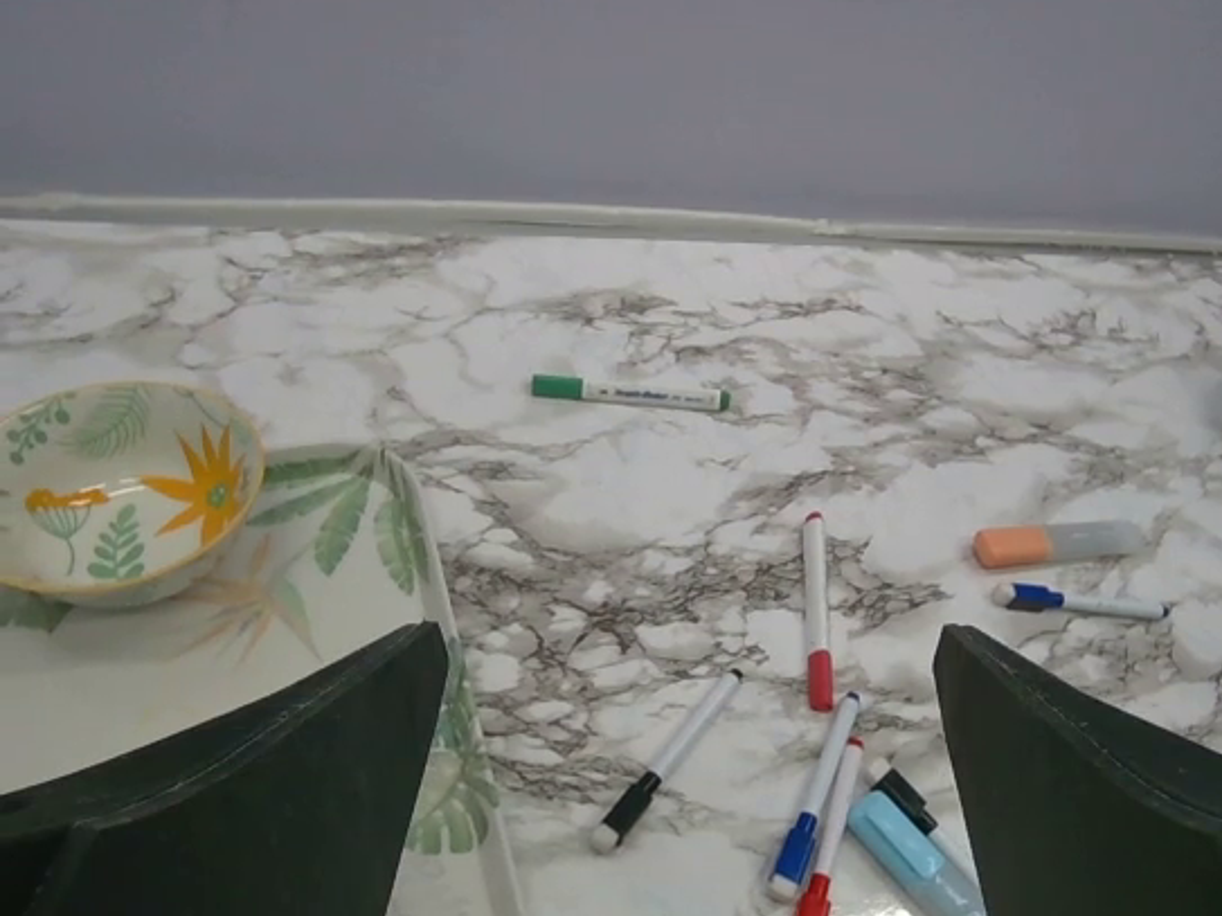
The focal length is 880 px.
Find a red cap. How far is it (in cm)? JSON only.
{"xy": [813, 912], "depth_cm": 37.6}
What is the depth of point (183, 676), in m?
0.389
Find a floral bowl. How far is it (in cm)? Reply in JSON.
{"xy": [127, 478], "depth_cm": 42.7}
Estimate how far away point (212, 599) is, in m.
0.413
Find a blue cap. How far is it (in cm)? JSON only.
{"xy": [797, 849], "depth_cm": 39.1}
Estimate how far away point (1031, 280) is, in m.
0.730
